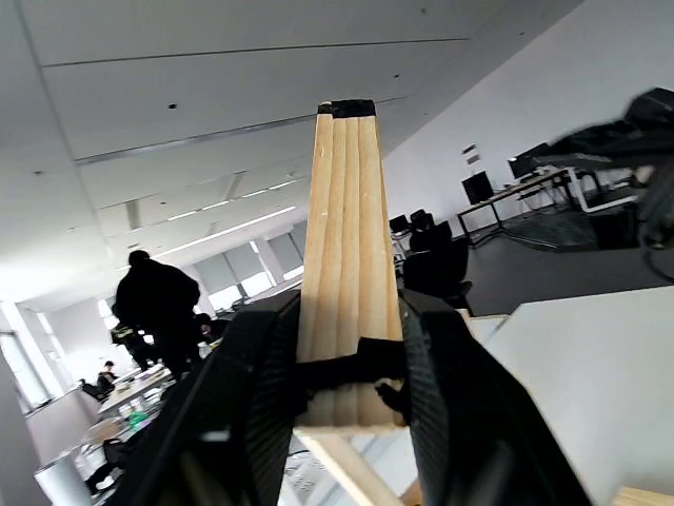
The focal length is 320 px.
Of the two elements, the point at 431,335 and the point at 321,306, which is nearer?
the point at 431,335

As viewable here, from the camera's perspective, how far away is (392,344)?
0.279 feet

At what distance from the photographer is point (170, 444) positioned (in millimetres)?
53

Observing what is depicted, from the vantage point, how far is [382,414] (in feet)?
0.255

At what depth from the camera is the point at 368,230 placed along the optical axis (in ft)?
0.365

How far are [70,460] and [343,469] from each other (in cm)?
115.0

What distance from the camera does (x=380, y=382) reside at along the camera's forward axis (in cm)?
8.1

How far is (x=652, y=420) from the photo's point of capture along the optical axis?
0.367m

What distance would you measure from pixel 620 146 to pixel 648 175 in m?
0.026

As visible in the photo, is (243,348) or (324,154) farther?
(324,154)

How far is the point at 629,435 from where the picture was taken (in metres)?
0.365

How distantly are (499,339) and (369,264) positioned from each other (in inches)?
27.83

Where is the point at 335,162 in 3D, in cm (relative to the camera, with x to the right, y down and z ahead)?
(-0.4, -4.8, 13.3)

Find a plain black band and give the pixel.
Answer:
(347,109)

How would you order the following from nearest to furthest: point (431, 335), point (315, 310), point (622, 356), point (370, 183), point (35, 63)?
1. point (431, 335)
2. point (315, 310)
3. point (370, 183)
4. point (622, 356)
5. point (35, 63)

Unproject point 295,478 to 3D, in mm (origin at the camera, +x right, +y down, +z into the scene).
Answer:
(-85, 347, 554)

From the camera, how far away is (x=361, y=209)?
117mm

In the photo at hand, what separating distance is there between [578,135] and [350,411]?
0.809 ft

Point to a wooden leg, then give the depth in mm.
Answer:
[342, 211], 118 mm
